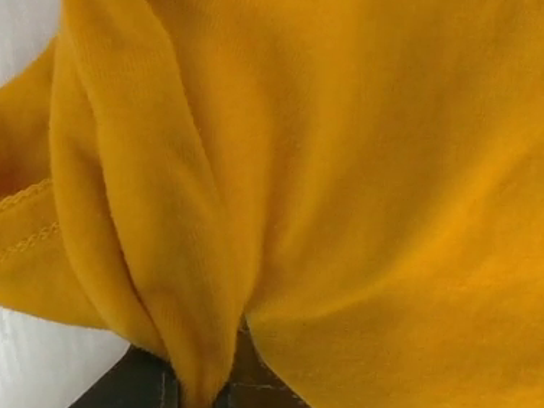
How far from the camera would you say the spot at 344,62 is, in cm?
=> ~12.1 cm
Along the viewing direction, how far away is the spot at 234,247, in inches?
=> ~4.9 in
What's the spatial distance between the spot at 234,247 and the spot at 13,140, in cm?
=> ~4.9 cm
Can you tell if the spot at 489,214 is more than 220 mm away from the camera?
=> no
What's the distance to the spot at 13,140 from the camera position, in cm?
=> ~12.1 cm
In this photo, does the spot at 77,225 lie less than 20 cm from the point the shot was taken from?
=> yes
